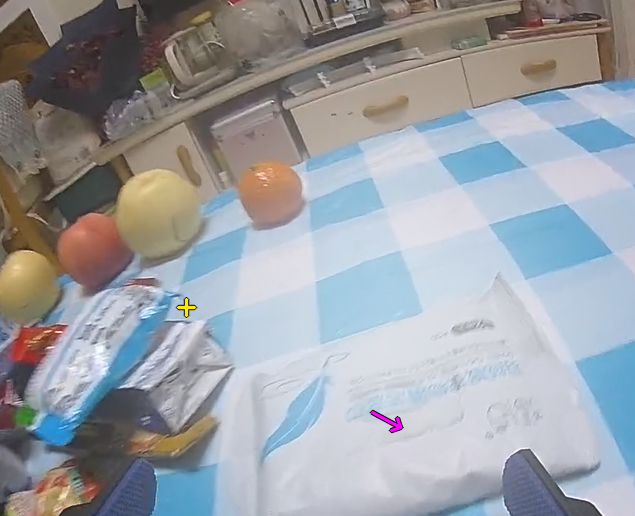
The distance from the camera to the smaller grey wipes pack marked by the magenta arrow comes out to 5.8 inches.
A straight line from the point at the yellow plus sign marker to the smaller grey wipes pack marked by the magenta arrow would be 8.2 inches long.
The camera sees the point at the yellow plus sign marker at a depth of 12.2 inches.
